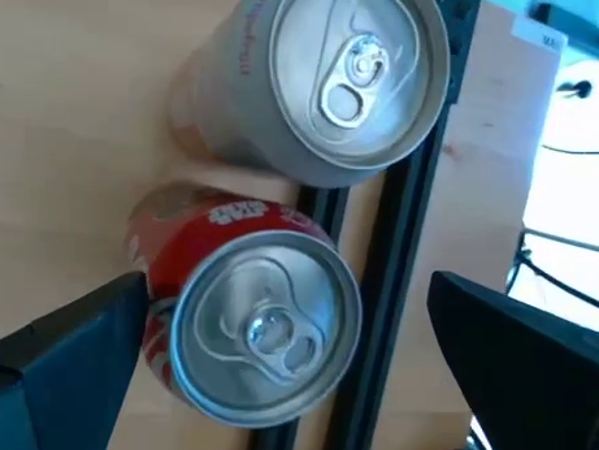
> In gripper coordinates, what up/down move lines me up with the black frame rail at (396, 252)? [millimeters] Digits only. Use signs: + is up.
-49
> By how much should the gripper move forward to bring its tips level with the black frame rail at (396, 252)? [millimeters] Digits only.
143
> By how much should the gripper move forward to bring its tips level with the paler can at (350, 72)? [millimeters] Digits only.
32
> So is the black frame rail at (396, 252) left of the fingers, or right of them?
right
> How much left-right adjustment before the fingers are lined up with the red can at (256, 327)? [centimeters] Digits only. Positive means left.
1.1
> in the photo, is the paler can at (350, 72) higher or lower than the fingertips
higher
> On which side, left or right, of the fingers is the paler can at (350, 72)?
right
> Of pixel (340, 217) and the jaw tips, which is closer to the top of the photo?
pixel (340, 217)
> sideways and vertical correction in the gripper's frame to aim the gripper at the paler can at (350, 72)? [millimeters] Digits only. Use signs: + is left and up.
[-15, 55]
